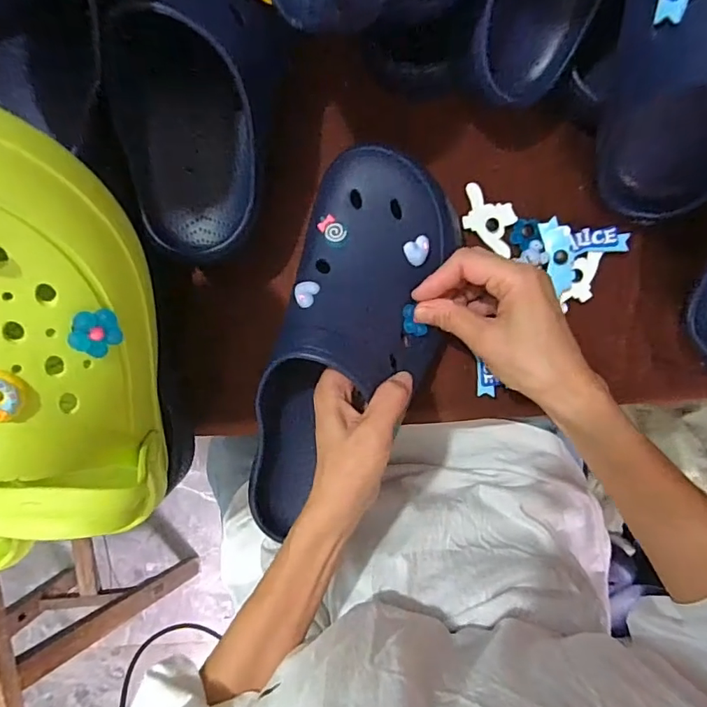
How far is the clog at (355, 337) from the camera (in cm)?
36.7
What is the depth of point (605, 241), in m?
0.395
